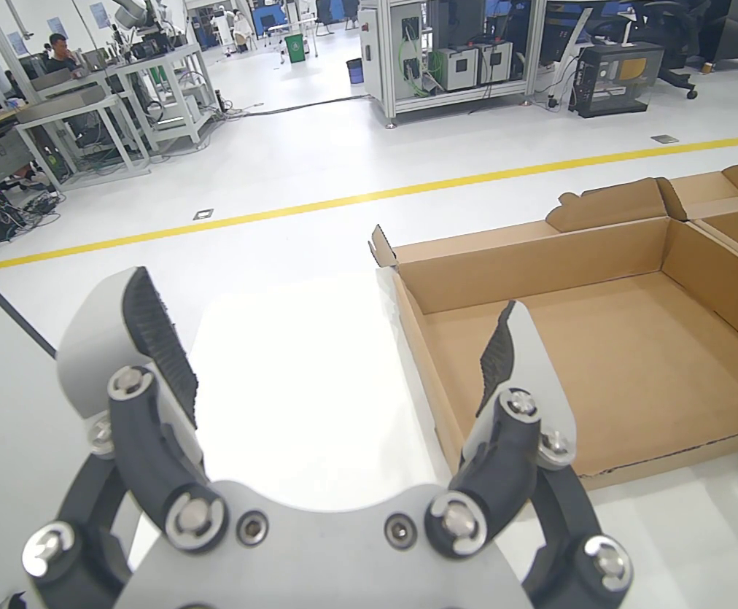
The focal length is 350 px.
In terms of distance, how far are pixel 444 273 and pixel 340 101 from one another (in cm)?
373.4

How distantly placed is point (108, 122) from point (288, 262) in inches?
98.45

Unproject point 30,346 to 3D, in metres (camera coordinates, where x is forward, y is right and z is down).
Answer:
(0.437, -0.487, 0.064)

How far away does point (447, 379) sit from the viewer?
0.35 metres

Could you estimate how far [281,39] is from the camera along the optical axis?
5.72 m

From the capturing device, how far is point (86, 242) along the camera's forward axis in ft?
6.84

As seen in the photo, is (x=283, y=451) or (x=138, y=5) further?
(x=138, y=5)

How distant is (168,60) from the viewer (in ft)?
8.83

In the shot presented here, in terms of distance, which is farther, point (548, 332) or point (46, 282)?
point (46, 282)

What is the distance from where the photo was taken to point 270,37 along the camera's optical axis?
18.823 ft

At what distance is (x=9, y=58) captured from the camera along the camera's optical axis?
2.40 metres

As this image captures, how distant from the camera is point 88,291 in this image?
5.581 ft

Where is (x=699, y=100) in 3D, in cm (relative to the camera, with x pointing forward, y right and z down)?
(262.4, 252.0, -153.8)

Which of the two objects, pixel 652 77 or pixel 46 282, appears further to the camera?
pixel 652 77

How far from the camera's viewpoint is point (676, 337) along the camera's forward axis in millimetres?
359

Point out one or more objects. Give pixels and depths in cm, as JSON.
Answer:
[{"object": "box", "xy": [599, 348], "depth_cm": 35.8}]

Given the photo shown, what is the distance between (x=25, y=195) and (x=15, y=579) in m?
3.92

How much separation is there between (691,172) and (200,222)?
282.4 centimetres
